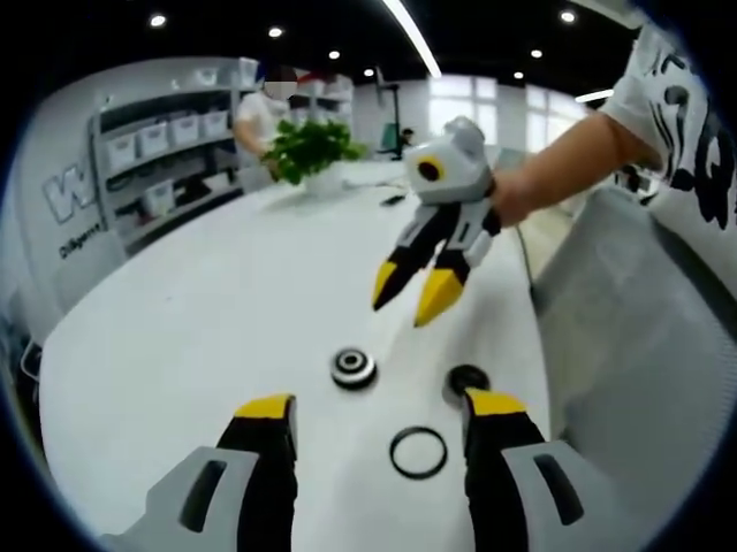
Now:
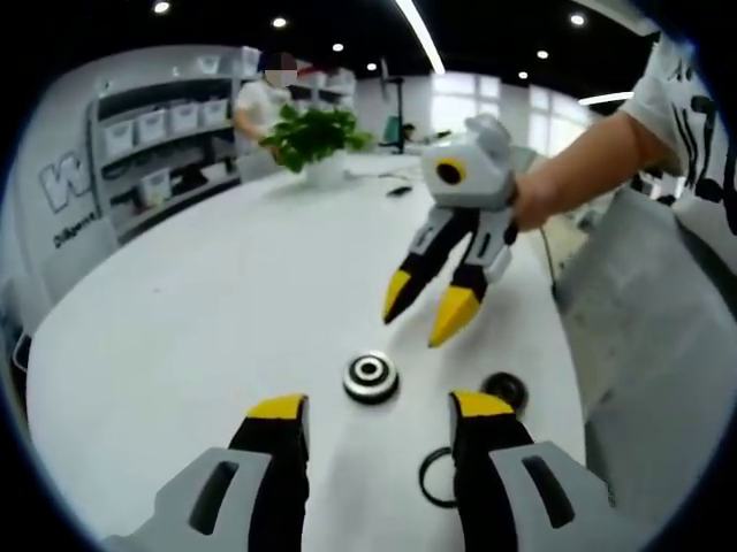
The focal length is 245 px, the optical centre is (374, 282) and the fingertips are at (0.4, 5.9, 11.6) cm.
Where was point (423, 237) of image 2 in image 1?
[409, 232]
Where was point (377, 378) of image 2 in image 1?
[358, 367]
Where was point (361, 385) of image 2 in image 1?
[345, 374]
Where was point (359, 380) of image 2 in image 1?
[344, 369]
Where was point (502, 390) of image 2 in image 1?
[466, 380]
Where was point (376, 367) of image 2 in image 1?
[357, 359]
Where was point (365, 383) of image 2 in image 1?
[349, 372]
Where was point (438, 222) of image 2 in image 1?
[423, 218]
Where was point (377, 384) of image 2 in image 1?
[358, 372]
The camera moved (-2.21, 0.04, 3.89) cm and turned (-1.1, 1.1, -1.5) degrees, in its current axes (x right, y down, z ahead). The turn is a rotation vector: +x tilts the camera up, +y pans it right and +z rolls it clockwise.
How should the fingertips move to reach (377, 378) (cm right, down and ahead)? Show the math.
In image 1: (358, 367)
Lens distortion: small
With the camera's turn undone = (358, 367) rotated by (1.1, -1.1, 1.5) degrees = (351, 361)
Parallax in x = 351 − 377 = -26 px
Pixels from centre = 351 − 374 = -23 px
Depth = (focal length × move right − pixels from centre × move ahead) / parallax = (245 × (-2.21) − (-23) × 3.89) / (-26) = (-541.45 − (-89.47)) / (-26) = -451.98 / (-26) = 17.4 cm
Right of the camera ≈ 0.2 cm
Down from the camera ≈ 7.3 cm
From the fingertips = (right, down, depth) − fingertips = (0.2, 7.3, 17.4) − (0.4, 5.9, 11.6) = (-0.2, 1.4, 5.8) cm
If I closed now, would that point be between the fingertips? no
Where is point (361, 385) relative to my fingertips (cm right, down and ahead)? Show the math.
In image 1: (345, 374)
Lens distortion: small
With the camera's turn undone = (345, 374) rotated by (1.1, -1.1, 1.5) degrees = (338, 368)
Parallax in x = 338 − 361 = -23 px
Pixels from centre = 338 − 374 = -36 px
Depth = (focal length × move right − pixels from centre × move ahead) / parallax = (245 × (-2.21) − (-36) × 3.89) / (-23) = (-541.45 − (-140.04)) / (-23) = -401.41 / (-23) = 17.5 cm
Right of the camera ≈ -1.0 cm
Down from the camera ≈ 7.9 cm
From the fingertips = (right, down, depth) − fingertips = (-1.0, 7.9, 17.5) − (0.4, 5.9, 11.6) = (-1.4, 2.0, 5.9) cm
If I closed now, would that point be between the fingertips? no
